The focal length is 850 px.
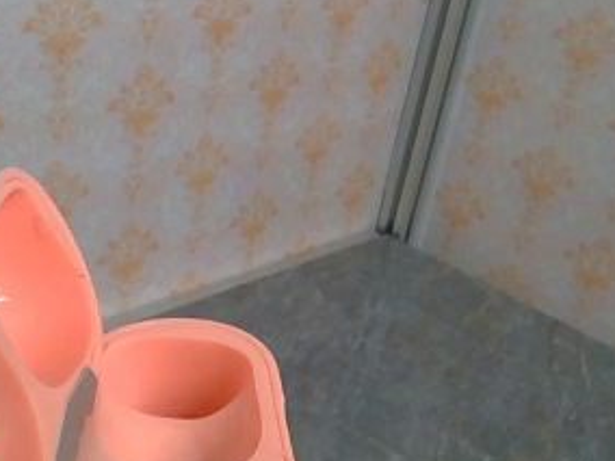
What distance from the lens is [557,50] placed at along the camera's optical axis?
790 millimetres

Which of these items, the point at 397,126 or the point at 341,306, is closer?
the point at 341,306

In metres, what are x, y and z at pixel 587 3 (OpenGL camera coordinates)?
(0.232, 0.192, -0.763)

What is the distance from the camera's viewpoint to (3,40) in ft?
1.647

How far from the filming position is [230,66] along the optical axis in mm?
664

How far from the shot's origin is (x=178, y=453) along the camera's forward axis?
0.264 feet

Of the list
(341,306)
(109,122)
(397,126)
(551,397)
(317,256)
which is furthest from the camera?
(397,126)

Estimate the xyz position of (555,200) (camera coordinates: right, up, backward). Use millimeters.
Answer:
(221, 28, -822)

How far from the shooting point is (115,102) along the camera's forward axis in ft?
1.935

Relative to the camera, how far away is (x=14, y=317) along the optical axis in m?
0.083

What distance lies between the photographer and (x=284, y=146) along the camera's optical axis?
2.478ft

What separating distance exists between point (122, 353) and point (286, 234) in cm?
72.1

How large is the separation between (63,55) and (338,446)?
31.0 centimetres

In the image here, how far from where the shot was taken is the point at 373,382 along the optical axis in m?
0.631

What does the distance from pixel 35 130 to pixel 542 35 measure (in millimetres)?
470

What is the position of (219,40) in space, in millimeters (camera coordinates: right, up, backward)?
(-67, 144, -643)

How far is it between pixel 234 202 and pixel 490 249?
28.1 cm

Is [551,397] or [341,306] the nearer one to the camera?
[551,397]

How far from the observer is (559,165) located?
0.811 meters

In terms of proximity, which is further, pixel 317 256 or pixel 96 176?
pixel 317 256

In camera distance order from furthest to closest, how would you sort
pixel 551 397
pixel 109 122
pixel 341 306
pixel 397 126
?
1. pixel 397 126
2. pixel 341 306
3. pixel 551 397
4. pixel 109 122

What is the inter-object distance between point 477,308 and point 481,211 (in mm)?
140

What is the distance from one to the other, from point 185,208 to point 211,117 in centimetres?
7.8
